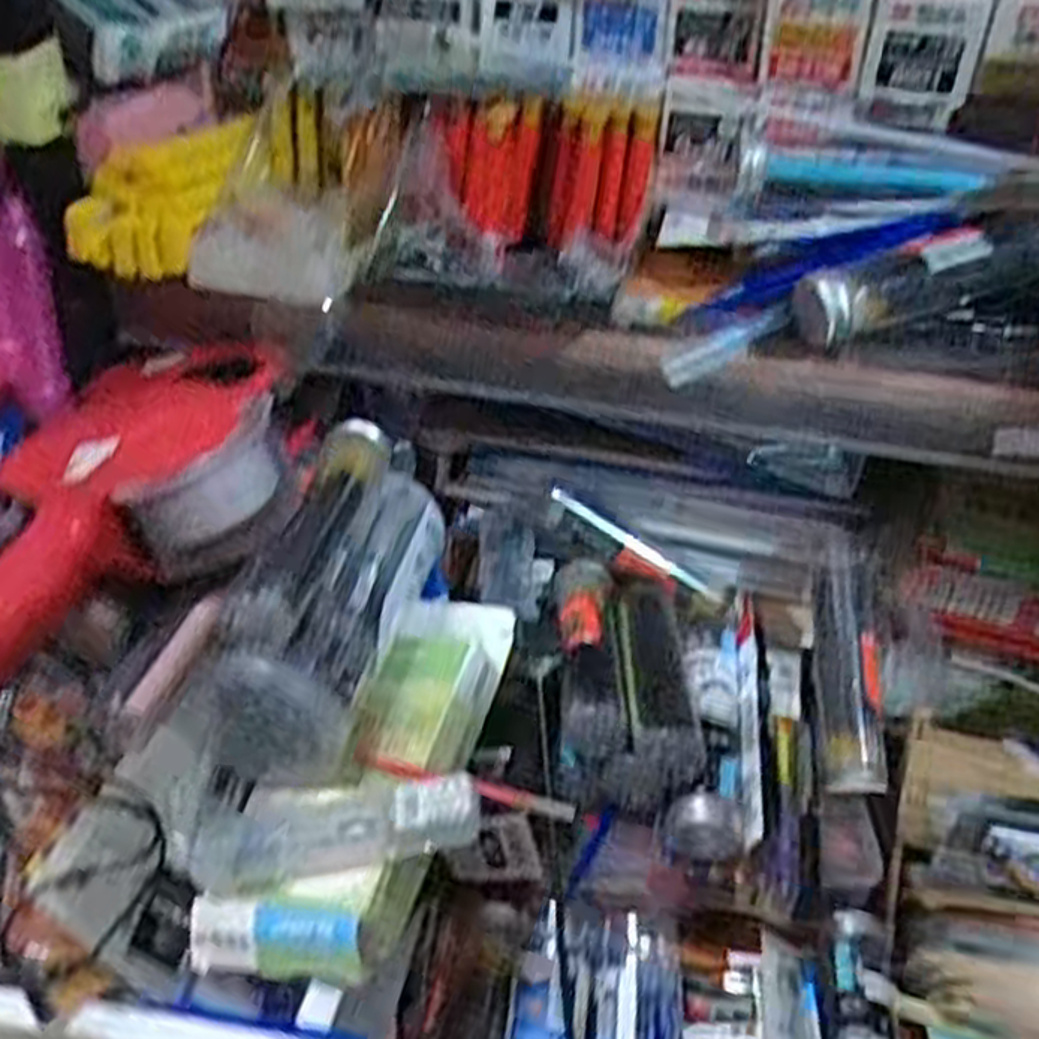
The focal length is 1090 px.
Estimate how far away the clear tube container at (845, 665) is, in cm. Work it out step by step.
Edge pixels: (836, 538), (855, 794)
Real size ≈ 13.8 cm
Apparent size = √((855 - 836)² + (794 - 538)²) = 257 px
Distance from the camera = focal length · real size / apparent size = 1090 · 13.8 / 257 = 58.5 cm
